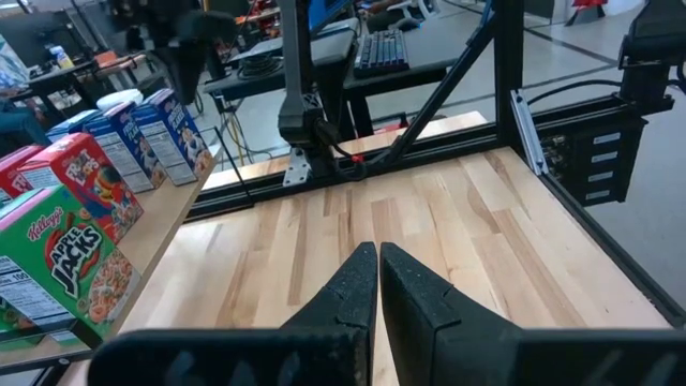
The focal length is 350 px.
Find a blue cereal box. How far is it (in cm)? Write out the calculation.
Position in the image: (113, 128)
Edge pixels: (107, 111), (147, 190)
Size in the image = √((147 - 107)² + (190 - 111)²) = 89 px
Real size ≈ 12.4 cm
Distance from the camera = focal length · real size / size in the image = 350 · 12.4 / 89 = 48.8 cm
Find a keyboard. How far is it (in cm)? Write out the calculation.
Position in the image: (382, 53)
Edge pixels: (356, 57), (405, 48)
Size in the image = √((405 - 356)² + (57 - 48)²) = 50 px
Real size ≈ 15.2 cm
Distance from the camera = focal length · real size / size in the image = 350 · 15.2 / 50 = 106.4 cm
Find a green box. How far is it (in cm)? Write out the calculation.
Position in the image: (70, 278)
Edge pixels: (5, 207), (107, 331)
Size in the image = √((107 - 5)² + (331 - 207)²) = 161 px
Real size ≈ 12.8 cm
Distance from the camera = focal length · real size / size in the image = 350 · 12.8 / 161 = 27.8 cm
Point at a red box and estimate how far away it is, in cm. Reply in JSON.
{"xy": [72, 164], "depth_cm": 38.5}
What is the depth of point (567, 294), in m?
0.38
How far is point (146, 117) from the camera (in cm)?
47.2
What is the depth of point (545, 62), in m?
3.18
